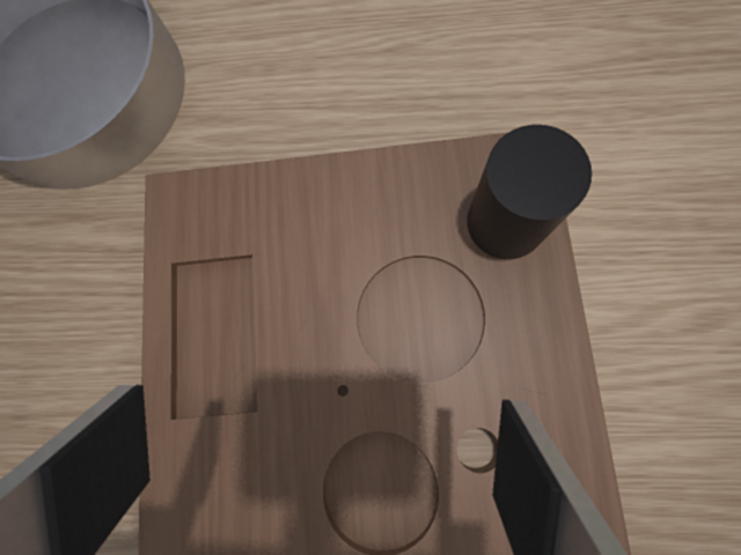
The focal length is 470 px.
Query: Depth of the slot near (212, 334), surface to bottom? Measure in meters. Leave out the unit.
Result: 0.005
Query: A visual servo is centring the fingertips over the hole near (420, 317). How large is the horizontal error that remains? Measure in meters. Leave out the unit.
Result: 0.044
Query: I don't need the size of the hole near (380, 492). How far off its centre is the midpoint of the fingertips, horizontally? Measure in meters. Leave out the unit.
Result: 0.028
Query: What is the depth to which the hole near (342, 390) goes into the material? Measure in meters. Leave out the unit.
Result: 0.003
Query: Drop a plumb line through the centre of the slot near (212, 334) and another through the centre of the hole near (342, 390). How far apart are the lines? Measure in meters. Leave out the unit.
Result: 0.056
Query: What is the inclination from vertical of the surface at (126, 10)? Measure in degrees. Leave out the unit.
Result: 89
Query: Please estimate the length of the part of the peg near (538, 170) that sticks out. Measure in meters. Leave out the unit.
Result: 0.047
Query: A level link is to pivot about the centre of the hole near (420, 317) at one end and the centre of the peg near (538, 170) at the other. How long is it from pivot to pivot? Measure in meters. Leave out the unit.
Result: 0.052
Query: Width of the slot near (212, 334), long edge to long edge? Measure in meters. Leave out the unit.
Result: 0.034
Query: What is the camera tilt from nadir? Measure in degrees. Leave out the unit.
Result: 13
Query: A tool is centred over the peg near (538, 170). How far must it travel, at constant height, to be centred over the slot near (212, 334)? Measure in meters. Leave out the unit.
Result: 0.125
